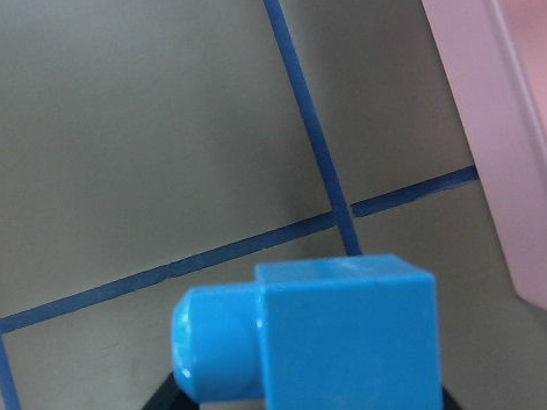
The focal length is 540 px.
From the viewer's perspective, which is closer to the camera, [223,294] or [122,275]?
[223,294]

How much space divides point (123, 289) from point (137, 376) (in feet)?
0.19

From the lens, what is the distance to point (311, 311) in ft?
0.37

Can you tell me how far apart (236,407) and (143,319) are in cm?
22.5

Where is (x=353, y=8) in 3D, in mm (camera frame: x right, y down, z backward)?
(54, -133, -364)

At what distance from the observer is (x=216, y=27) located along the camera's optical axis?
0.36 metres

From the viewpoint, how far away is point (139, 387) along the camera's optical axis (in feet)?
1.14

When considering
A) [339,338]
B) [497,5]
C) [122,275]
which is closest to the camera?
[339,338]

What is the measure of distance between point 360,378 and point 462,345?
0.27 metres

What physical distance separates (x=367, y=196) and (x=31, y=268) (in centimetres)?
22.6

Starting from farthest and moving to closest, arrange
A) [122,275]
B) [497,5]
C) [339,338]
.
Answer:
[122,275]
[497,5]
[339,338]

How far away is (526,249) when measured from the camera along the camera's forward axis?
1.030ft

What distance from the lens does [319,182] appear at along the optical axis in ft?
1.17

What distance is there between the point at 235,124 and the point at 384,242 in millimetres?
126

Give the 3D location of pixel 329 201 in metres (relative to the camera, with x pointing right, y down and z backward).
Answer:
(0.037, -0.002, -0.357)

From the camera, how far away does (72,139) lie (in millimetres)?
357

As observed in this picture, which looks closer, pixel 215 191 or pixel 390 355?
pixel 390 355

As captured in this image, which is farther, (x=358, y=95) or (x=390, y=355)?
(x=358, y=95)

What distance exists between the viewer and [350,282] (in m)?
0.11

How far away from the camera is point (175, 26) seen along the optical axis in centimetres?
36.2

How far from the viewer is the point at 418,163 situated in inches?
14.11

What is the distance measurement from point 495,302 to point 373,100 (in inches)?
6.06

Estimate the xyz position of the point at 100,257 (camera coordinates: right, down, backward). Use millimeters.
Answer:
(-114, 34, -353)
